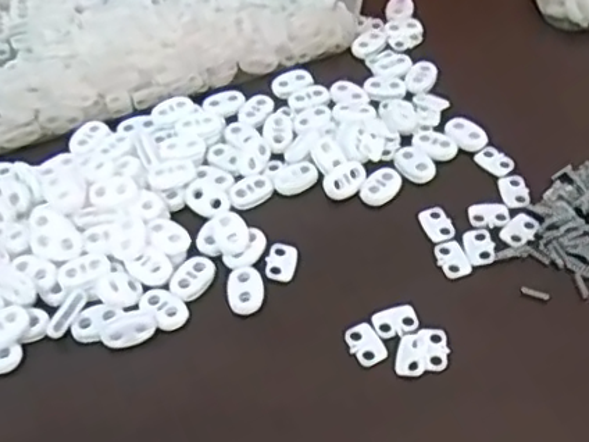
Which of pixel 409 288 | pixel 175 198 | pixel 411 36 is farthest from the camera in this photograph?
pixel 411 36

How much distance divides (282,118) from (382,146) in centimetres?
5.4

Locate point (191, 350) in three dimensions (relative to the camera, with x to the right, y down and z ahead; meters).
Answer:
(-0.043, 0.054, 0.323)

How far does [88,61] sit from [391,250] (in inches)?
7.21

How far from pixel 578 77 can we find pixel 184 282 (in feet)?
0.794

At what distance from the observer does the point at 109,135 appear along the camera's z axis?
388 millimetres

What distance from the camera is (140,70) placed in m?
0.395

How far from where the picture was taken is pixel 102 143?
384 mm

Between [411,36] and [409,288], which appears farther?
[411,36]

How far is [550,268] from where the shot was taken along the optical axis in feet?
1.107

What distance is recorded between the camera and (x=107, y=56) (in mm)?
398

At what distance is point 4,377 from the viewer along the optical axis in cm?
32.0

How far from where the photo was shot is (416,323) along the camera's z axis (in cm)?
32.3

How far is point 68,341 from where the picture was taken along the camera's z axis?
0.327 m

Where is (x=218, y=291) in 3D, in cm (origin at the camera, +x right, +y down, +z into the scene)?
(-3.3, 3.0, 33.7)

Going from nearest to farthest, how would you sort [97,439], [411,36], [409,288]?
[97,439] → [409,288] → [411,36]

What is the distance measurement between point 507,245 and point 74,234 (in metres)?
0.193

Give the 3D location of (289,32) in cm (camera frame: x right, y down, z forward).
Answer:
(-0.3, -10.2, 42.2)

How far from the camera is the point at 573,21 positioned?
1.422 feet

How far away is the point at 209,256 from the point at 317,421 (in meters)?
0.090

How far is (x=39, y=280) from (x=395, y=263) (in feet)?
0.503

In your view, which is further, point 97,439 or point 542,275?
point 542,275

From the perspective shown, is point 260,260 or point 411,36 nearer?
point 260,260
